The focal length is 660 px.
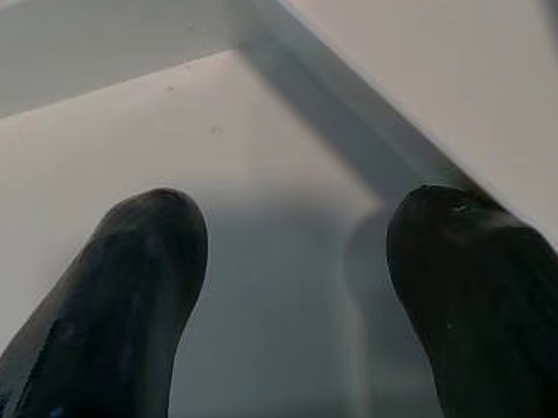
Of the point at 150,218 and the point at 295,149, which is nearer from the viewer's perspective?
the point at 150,218

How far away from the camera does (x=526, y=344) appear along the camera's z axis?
0.219ft

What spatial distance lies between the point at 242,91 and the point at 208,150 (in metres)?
0.014

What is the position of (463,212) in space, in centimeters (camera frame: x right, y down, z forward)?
(2.4, 0.0, 8.5)

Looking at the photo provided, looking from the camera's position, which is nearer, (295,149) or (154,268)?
(154,268)

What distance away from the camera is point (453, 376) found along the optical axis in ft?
0.271

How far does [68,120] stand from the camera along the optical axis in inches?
5.72

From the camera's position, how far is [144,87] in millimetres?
139

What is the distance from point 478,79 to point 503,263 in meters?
0.050

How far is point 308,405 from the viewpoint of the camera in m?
0.109

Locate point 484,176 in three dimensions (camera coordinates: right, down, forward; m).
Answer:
(0.032, -0.005, 0.103)

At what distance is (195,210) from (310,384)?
3.5cm

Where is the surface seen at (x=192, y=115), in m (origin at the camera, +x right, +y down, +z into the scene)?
(-0.017, -0.019, 0.133)

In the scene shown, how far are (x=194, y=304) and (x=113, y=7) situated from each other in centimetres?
7.0

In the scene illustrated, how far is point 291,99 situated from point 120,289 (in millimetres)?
65

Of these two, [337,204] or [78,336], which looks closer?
[78,336]

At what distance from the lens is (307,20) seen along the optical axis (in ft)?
0.396

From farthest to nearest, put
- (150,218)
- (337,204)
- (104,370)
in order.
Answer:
(337,204), (150,218), (104,370)

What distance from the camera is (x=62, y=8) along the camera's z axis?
0.135 meters

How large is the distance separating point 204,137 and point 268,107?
15 millimetres

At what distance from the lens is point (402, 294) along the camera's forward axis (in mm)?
95

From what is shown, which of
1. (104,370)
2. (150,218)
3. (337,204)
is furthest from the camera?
(337,204)

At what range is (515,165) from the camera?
4.23 inches
